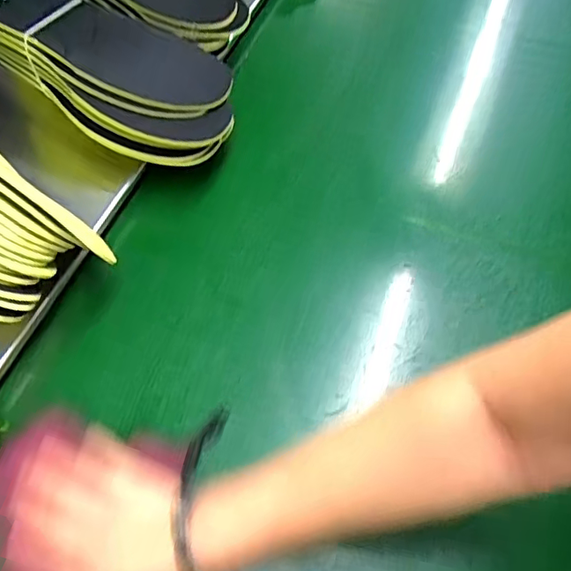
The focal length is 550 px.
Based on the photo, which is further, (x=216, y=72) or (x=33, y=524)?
(x=216, y=72)

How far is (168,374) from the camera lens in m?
0.49

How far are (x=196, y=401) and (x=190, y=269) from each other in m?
0.14

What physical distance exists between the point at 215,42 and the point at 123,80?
0.354 feet

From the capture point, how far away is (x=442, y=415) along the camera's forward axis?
0.32 meters

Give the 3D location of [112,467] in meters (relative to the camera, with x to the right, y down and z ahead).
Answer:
(-0.134, 0.141, 0.424)

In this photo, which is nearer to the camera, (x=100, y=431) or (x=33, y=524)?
(x=33, y=524)

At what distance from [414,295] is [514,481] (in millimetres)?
230

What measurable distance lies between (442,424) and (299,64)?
0.83 metres

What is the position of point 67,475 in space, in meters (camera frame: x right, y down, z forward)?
(-0.170, 0.148, 0.426)

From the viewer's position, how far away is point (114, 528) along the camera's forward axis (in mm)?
398

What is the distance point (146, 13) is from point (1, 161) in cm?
22.0

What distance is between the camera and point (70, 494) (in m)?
0.42

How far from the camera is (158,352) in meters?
0.50

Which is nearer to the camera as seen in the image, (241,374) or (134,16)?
(241,374)

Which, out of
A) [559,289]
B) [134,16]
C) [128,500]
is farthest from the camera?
[134,16]

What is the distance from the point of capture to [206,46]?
0.59 meters

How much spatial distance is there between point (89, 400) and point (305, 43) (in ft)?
2.36

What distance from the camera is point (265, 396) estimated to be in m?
0.47

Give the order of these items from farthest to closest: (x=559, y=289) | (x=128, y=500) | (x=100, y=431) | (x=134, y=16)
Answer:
(x=134, y=16) → (x=559, y=289) → (x=100, y=431) → (x=128, y=500)

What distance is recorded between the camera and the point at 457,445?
0.31 m

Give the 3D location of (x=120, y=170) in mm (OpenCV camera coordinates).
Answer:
(-182, -126, 596)

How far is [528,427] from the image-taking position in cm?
28.9
